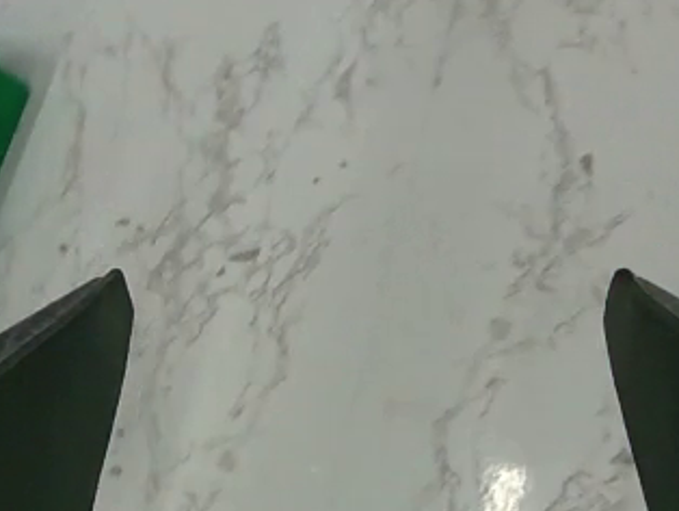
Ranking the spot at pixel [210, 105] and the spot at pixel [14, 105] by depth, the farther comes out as the spot at pixel [14, 105].
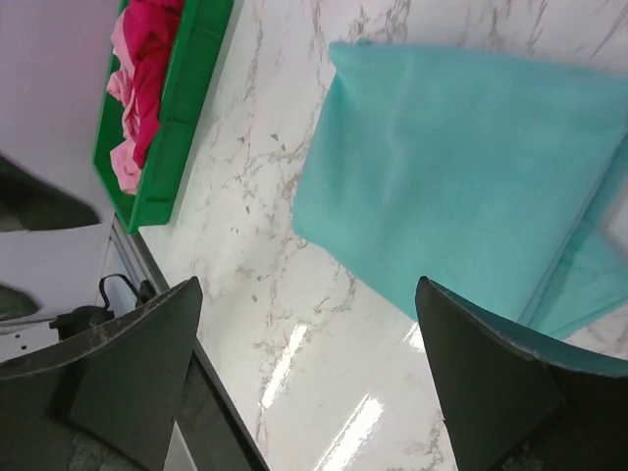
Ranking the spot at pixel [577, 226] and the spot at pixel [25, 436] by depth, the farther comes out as the spot at pixel [577, 226].
